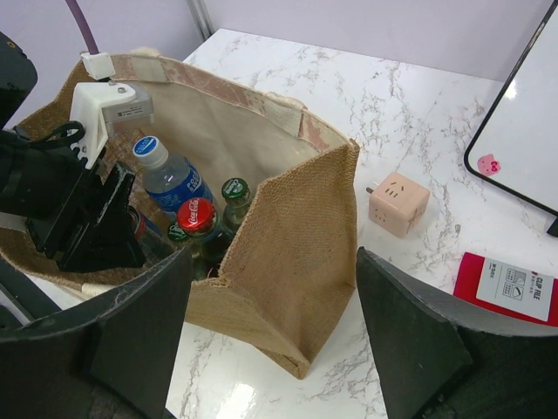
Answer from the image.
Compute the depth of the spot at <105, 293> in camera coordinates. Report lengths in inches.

3.8

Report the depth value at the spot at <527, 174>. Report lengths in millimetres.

428

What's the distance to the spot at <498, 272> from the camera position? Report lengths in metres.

0.399

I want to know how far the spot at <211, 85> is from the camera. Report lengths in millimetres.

328

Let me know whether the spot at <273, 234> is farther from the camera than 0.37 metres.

nope

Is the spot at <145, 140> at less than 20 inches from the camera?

yep

